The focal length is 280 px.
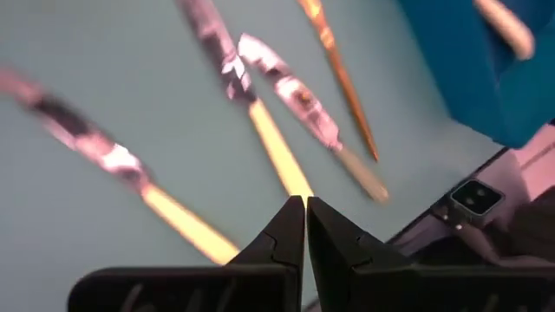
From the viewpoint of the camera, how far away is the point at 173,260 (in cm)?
24.4

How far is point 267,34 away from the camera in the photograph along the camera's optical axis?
200 mm

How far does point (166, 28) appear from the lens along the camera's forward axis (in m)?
0.173

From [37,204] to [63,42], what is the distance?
0.106 m

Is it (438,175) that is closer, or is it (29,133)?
(29,133)

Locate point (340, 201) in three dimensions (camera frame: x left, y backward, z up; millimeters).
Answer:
(-66, -305, -47)

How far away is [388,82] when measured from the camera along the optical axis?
26.6cm

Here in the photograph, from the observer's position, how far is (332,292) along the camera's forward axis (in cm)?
7.3

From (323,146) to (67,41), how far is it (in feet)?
0.658

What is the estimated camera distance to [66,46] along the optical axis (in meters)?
0.156

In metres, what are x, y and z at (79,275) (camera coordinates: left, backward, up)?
(0.153, -0.212, -0.089)

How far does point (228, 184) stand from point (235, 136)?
4.3 cm

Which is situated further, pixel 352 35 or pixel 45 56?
pixel 352 35

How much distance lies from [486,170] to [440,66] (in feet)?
0.638

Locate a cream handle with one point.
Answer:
(279, 154)

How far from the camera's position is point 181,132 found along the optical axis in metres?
0.203

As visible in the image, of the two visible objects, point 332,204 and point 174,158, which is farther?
point 332,204

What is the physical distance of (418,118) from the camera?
303 mm
